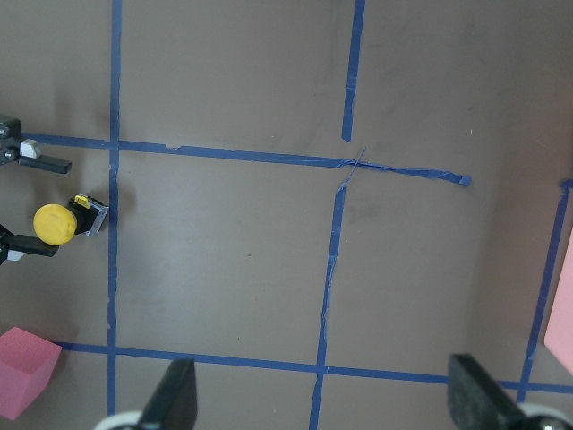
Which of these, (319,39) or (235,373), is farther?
(235,373)

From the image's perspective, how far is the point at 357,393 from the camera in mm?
486

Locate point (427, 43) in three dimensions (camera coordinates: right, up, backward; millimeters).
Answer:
(140, 173, -414)

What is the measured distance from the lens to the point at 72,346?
1.587 feet

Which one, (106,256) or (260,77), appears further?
(106,256)

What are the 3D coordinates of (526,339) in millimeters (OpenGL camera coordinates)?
(271, -139, -469)

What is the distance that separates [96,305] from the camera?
47.4 centimetres

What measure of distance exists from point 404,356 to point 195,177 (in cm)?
30.9

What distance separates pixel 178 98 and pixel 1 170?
21.1 cm

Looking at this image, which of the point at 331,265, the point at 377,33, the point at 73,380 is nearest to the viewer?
the point at 377,33

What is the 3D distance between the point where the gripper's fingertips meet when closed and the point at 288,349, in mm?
332

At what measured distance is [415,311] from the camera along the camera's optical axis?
46.6 centimetres

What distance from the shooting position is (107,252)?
18.20 inches

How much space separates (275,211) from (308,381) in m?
0.203

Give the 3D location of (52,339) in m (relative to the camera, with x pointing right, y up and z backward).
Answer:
(-0.274, -0.144, -0.483)

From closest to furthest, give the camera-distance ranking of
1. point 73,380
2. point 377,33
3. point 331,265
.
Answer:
1. point 377,33
2. point 331,265
3. point 73,380

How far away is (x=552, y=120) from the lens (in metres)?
0.425

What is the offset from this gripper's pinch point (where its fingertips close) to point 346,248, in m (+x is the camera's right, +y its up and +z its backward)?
(0.052, 0.023, -0.294)

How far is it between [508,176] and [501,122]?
57 millimetres

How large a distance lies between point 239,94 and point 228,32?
0.061 m

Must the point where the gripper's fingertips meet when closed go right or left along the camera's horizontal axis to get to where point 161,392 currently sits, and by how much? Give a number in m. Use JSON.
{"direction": "left", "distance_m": 0.049}

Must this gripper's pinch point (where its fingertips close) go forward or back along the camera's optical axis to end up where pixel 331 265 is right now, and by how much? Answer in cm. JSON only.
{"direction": "forward", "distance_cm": 29.8}

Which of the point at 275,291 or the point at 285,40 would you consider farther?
the point at 275,291

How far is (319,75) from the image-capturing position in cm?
42.2

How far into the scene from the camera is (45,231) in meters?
0.379

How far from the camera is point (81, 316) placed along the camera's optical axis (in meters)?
0.477

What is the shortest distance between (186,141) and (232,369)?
0.869ft
